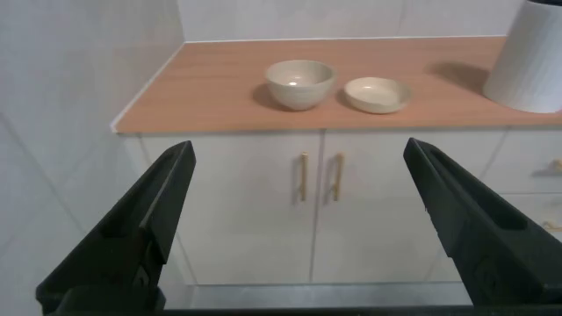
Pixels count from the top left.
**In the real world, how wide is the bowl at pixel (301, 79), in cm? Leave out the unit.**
11.9

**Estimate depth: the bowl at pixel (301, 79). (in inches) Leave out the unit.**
24.6

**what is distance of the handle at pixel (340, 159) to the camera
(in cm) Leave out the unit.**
60.3

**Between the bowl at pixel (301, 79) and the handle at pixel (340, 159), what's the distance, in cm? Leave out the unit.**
19.3

